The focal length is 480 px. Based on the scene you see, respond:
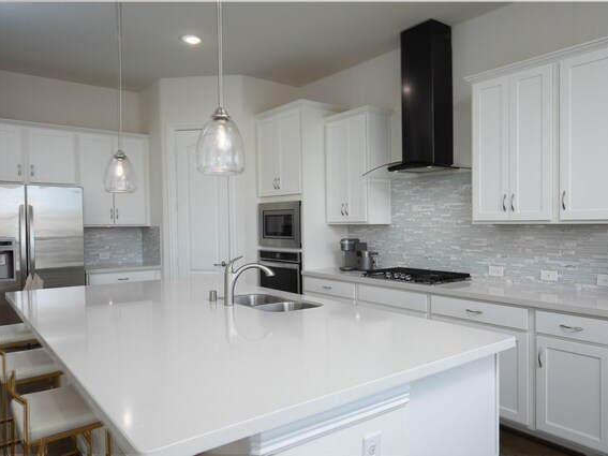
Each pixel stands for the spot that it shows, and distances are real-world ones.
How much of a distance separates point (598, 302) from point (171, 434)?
7.85 feet

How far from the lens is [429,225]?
3.91m

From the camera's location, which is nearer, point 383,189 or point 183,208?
point 383,189

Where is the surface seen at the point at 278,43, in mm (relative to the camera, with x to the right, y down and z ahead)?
(-219, -1573, 4064)

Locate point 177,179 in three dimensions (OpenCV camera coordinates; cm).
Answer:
(-133, -51, 502)

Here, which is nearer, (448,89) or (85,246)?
(448,89)

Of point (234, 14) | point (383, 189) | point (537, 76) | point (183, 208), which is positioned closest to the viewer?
point (537, 76)

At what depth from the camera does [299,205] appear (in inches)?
171

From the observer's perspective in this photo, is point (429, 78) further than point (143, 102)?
No

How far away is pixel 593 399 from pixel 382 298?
4.82 feet

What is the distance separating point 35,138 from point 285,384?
172 inches

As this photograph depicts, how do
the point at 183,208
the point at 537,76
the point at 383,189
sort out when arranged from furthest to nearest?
the point at 183,208 > the point at 383,189 > the point at 537,76

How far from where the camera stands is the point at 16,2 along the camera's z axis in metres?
3.27

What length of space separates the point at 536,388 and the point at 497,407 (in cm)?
101

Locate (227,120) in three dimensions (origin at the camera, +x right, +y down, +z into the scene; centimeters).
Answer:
(-33, -47, 208)

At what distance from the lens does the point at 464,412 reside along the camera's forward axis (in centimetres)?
176

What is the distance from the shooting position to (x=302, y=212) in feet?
14.2

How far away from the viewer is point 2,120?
174 inches

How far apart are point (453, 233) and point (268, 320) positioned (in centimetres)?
211

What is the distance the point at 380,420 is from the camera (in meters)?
1.40

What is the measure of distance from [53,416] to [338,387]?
112 centimetres

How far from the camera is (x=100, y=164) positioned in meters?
5.02

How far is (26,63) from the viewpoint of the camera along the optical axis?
4.53 m
